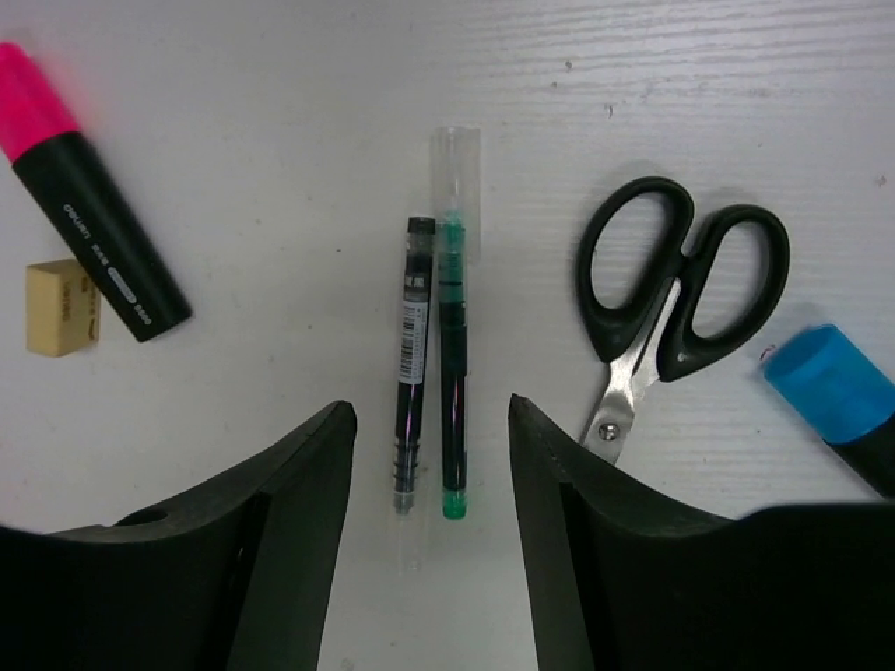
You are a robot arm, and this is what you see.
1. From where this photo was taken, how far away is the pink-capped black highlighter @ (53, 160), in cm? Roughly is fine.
About 18 centimeters from the camera.
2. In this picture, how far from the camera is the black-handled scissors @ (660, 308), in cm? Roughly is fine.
It's about 18 centimeters away.
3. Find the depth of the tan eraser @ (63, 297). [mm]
Looks like 193 millimeters.
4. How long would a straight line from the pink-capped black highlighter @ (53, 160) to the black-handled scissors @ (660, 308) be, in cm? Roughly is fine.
I'd say 21 centimeters.
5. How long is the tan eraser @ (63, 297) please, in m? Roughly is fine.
About 0.03 meters.
